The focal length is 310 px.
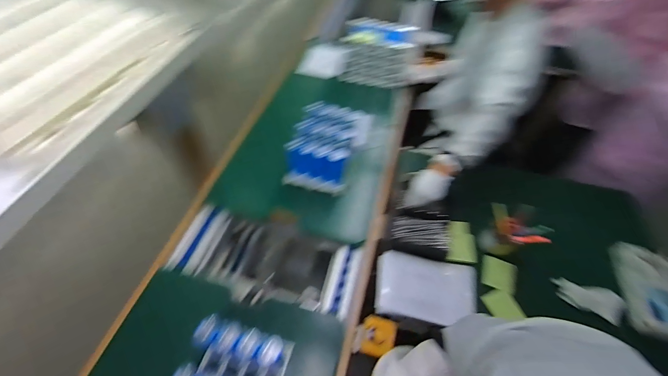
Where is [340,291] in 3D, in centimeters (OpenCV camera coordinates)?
(1.8, 27.2, 81.2)

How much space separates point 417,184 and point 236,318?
0.599 meters

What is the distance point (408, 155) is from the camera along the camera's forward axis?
1.157 meters

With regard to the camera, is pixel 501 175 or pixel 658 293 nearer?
pixel 658 293

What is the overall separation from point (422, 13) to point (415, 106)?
89.1 centimetres

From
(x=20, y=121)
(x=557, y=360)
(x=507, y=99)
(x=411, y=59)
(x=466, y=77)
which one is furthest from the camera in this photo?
(x=411, y=59)

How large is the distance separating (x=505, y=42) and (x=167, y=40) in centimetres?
98.6

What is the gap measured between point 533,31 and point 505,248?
0.627 meters

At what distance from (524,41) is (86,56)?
1.035 metres

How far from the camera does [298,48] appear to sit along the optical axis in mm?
1371

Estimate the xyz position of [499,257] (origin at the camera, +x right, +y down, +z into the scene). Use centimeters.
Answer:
(47.2, 19.9, 87.9)

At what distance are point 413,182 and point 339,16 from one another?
1.597 meters

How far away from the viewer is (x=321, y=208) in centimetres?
98.8

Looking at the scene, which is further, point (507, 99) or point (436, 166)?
point (507, 99)

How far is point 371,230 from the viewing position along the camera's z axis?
2.996ft

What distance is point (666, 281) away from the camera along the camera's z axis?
0.802 m

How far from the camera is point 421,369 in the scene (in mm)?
441

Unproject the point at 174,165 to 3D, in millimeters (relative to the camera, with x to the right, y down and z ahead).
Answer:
(-629, -89, 1225)

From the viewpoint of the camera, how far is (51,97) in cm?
30.5

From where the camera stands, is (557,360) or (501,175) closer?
(557,360)

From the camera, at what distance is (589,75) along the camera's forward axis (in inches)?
45.58

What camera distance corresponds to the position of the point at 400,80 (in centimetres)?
128.4

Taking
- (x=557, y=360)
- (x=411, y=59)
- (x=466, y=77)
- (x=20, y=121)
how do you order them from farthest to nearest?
1. (x=411, y=59)
2. (x=466, y=77)
3. (x=557, y=360)
4. (x=20, y=121)
